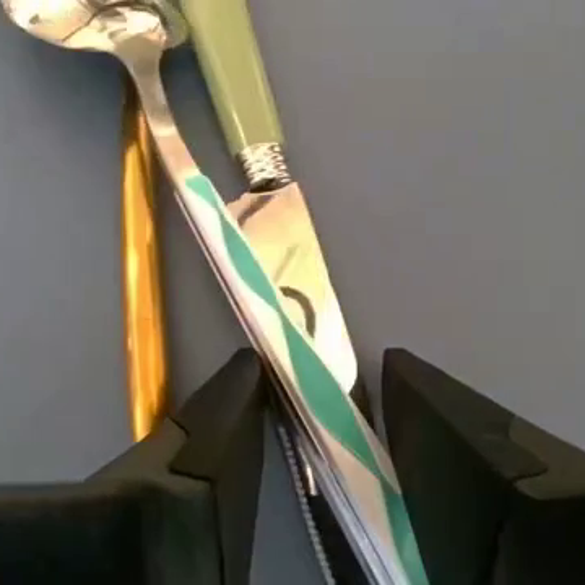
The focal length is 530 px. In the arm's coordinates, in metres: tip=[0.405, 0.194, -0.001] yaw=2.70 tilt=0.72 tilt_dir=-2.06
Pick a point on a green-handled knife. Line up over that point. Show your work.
Green-handled knife: at (229, 82)
Spot straight below the gripper: (312, 379)
Gap right in the picture: about -0.018 m
Gap up in the picture: about 0.063 m
Picture right, in the arm's axes = (cos(yaw), sin(yaw)) = (cos(2.70), sin(2.70)) = (-0.904, 0.427)
Picture up, in the arm's axes = (-sin(yaw), cos(yaw)) = (-0.427, -0.904)
Move = gap right * picture right + gap up * picture up = -0.018 * (-0.904, 0.427) + 0.063 * (-0.427, -0.904) = (-0.011, -0.065) m
Target = tip + move = (0.405, 0.194) + (-0.011, -0.065) = (0.394, 0.129) m
Length of the move = sqrt((-0.011)^2 + (-0.065)^2) = 0.066 m
Lined up before the move (within 0.02 m)? 0.066 >= 0.02, so no
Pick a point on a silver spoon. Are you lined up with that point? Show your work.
Silver spoon: at (169, 155)
Spot straight below the gripper: (312, 379)
Gap right in the picture: about -0.031 m
Gap up in the picture: about 0.046 m
Picture right, in the arm's axes = (cos(yaw), sin(yaw)) = (cos(2.70), sin(2.70)) = (-0.904, 0.427)
Picture up, in the arm's axes = (-sin(yaw), cos(yaw)) = (-0.427, -0.904)
Move = gap right * picture right + gap up * picture up = -0.031 * (-0.904, 0.427) + 0.046 * (-0.427, -0.904) = (0.008, -0.055) m
Target = tip + move = (0.405, 0.194) + (0.008, -0.055) = (0.413, 0.139) m
Length of the move = sqrt(0.008^2 + (-0.055)^2) = 0.056 m
Lined up (within 0.02 m)? 0.056 >= 0.02, so no
